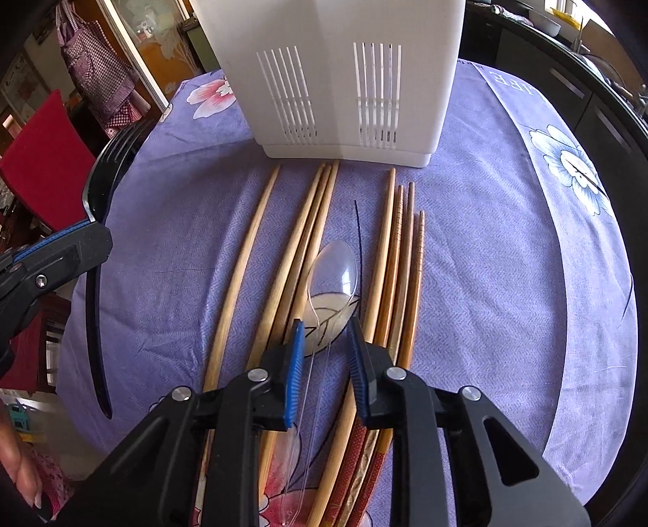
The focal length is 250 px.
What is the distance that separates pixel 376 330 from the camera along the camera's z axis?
0.414 ft

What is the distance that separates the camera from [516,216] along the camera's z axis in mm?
140

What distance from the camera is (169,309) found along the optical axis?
15.1 cm

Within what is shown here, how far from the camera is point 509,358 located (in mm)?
108

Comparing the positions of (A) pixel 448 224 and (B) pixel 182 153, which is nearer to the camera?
(A) pixel 448 224

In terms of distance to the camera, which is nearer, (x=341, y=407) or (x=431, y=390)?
(x=431, y=390)

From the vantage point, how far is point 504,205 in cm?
14.4

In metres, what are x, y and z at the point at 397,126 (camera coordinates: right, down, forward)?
(0.046, -0.087, 0.132)

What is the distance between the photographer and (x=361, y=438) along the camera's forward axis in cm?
10.4

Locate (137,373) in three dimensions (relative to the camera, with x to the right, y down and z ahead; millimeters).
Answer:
(-138, 79, 136)

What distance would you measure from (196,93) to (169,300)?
13.43 inches

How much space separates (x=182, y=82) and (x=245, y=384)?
484 millimetres

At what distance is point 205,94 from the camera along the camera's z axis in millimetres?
278

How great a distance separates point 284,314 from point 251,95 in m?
0.138

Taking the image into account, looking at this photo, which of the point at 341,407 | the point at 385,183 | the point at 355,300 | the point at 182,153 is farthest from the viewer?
the point at 182,153

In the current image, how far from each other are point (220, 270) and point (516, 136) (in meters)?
0.297

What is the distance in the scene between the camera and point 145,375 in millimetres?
135
